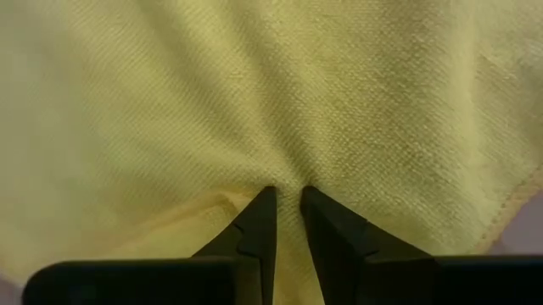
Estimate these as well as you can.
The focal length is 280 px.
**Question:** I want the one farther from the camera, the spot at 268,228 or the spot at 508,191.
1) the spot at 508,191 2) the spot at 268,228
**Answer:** 1

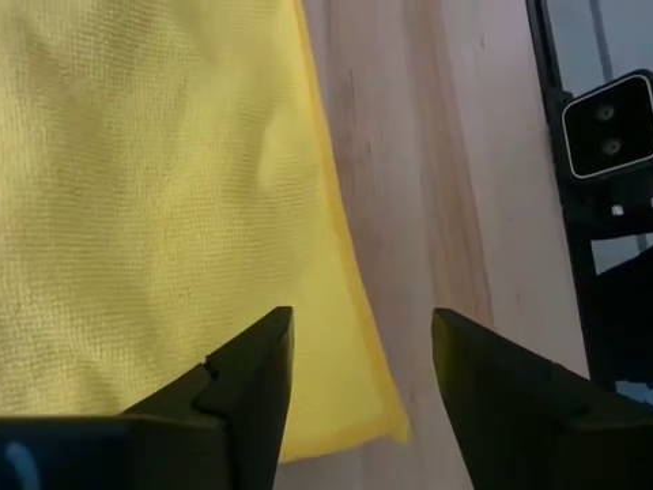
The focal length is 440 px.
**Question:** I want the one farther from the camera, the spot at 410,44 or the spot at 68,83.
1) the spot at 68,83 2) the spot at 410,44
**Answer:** 2

